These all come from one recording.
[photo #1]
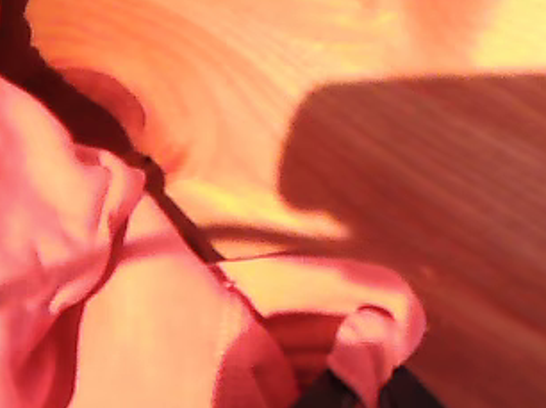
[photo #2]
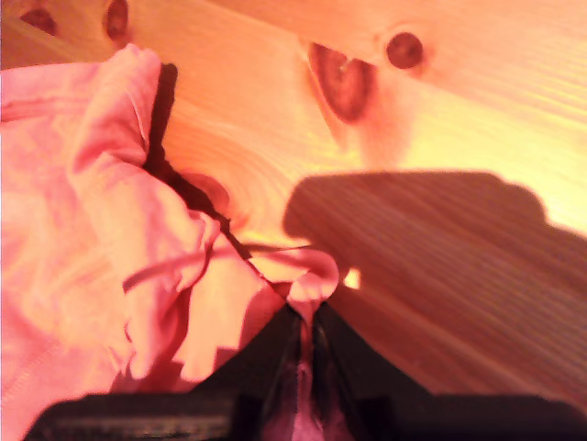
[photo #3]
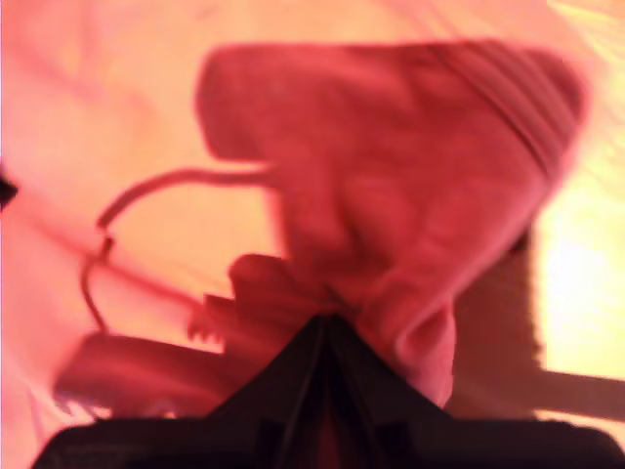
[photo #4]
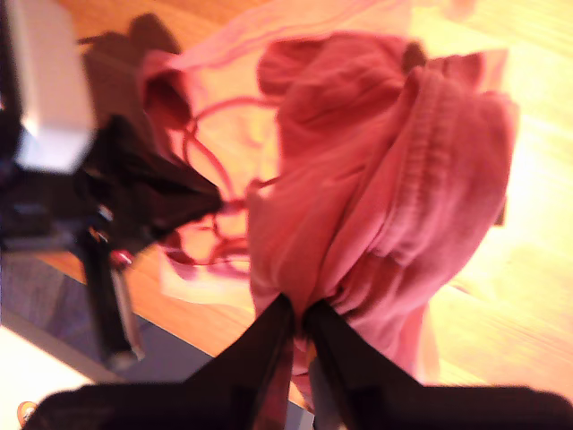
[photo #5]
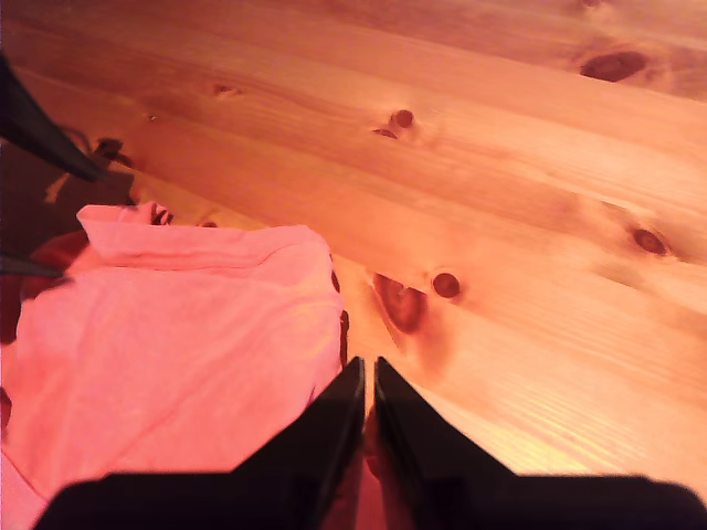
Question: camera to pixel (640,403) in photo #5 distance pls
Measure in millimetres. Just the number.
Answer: 228

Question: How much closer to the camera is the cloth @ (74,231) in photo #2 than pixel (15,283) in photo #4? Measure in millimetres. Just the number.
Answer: 184

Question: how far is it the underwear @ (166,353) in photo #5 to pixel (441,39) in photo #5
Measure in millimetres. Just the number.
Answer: 296

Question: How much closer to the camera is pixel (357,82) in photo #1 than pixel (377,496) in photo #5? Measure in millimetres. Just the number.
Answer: 64

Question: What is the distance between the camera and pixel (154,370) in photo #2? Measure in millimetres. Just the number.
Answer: 154

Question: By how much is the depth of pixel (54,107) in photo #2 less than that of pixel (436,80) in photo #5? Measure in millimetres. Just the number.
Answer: 163

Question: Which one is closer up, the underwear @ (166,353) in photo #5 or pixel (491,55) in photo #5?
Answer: underwear @ (166,353) in photo #5

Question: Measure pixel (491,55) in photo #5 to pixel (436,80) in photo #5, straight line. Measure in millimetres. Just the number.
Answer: 44

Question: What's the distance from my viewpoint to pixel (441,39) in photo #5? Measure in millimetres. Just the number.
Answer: 381

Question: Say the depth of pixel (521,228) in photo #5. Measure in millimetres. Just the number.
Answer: 285

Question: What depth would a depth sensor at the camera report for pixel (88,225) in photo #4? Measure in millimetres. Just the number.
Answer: 196

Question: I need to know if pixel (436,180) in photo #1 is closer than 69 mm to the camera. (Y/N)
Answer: N

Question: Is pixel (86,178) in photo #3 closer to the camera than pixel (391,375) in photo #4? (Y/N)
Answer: N

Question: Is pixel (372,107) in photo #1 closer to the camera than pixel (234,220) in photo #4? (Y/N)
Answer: Y

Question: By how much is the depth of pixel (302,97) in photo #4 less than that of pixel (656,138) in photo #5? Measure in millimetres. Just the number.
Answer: 55

